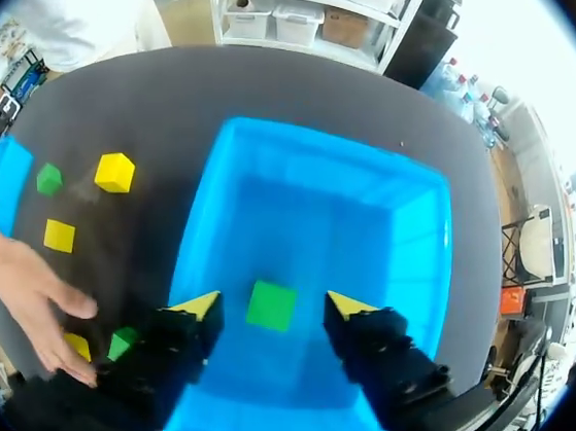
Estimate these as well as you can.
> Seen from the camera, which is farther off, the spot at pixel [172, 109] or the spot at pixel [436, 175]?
spot at pixel [172, 109]
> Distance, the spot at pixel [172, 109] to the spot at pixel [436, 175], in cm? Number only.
27.8
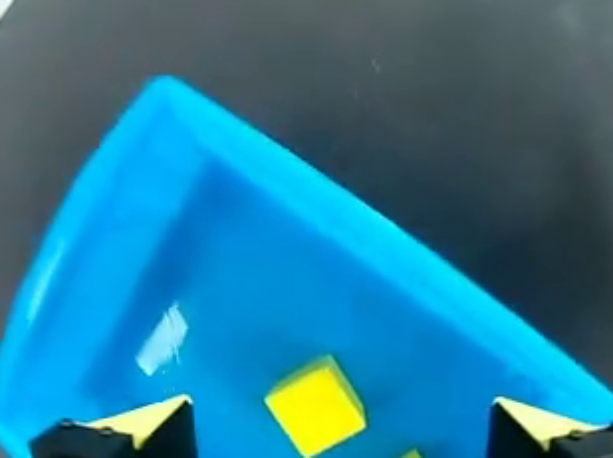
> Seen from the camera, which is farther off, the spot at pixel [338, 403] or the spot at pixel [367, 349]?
spot at pixel [367, 349]
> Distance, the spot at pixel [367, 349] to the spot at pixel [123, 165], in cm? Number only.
13.3
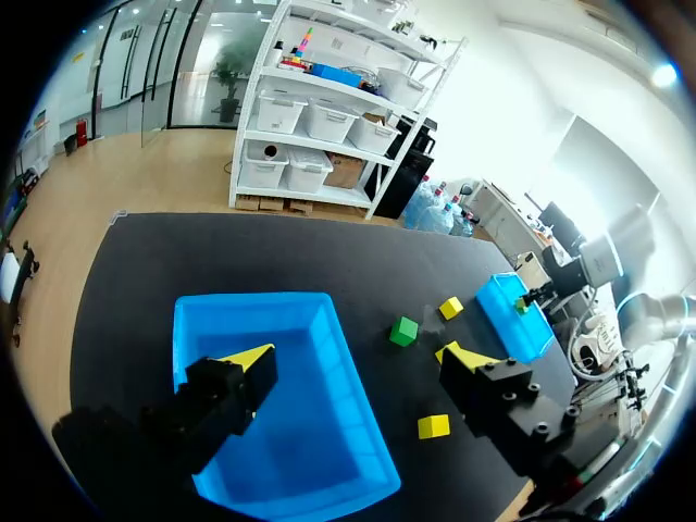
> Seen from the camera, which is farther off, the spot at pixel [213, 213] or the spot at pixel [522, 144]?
spot at pixel [522, 144]
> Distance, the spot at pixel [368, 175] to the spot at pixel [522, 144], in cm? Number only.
241.4
